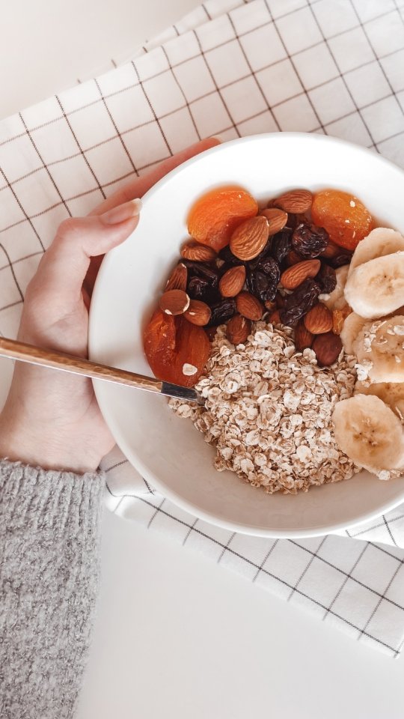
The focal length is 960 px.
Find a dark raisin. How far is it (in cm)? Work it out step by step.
Pixel: (299, 302)
Edge pixels: (283, 323), (316, 281)
Span in pixels = √((316 - 283)² + (323 - 281)²) = 53 px
Actual span ≈ 2.6 cm
Depth = focal length · actual span / span in pixels = 960 · 2.6 / 53 = 47.1 cm
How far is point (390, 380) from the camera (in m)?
0.451
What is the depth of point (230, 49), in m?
0.511
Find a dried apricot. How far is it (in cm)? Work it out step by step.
Pixel: (176, 349)
Edge pixels: (153, 314), (197, 381)
Span in pixels = √((197 - 153)² + (381 - 314)²) = 80 px
Actual span ≈ 3.9 cm
Depth = focal length · actual span / span in pixels = 960 · 3.9 / 80 = 46.8 cm
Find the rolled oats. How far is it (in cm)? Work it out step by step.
Pixel: (272, 411)
Edge pixels: (214, 339), (331, 481)
Span in pixels = √((331 - 214)² + (481 - 339)²) = 184 px
Actual span ≈ 8.8 cm
Depth = focal length · actual span / span in pixels = 960 · 8.8 / 184 = 45.9 cm
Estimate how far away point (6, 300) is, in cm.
51.1
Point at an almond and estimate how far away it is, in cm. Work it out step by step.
Pixel: (250, 237)
Edge pixels: (236, 256), (265, 217)
Span in pixels = √((265 - 236)² + (256 - 217)²) = 49 px
Actual span ≈ 2.3 cm
Depth = focal length · actual span / span in pixels = 960 · 2.3 / 49 = 45.1 cm
